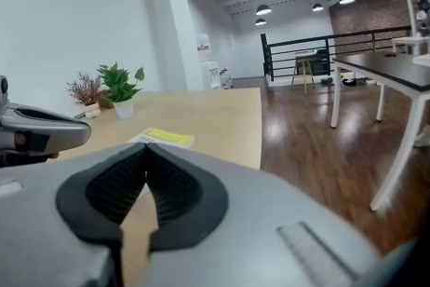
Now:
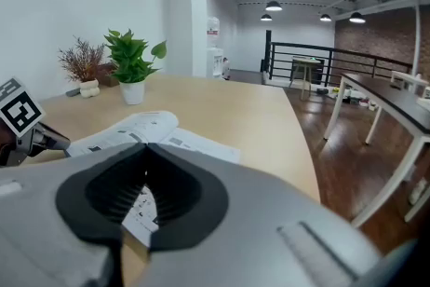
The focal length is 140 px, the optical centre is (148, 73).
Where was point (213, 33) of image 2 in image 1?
[205, 48]
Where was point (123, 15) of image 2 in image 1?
[115, 48]
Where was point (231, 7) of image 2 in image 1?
[223, 19]
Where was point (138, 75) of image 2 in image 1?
[124, 94]
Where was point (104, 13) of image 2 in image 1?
[100, 48]
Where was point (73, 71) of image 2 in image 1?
[78, 98]
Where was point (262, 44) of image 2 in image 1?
[260, 48]
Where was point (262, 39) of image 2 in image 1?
[259, 44]
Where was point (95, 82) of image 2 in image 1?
[96, 105]
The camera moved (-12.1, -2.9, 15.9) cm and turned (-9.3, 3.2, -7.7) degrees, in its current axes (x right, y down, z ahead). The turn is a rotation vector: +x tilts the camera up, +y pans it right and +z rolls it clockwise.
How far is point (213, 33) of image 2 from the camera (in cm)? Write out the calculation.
Match in image 1: (205, 48)
Lens distortion: too large to triangulate
Estimated depth ~ 198.9 cm
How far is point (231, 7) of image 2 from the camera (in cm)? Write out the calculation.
Match in image 1: (223, 19)
Lens distortion: too large to triangulate
Estimated depth ~ 425.3 cm
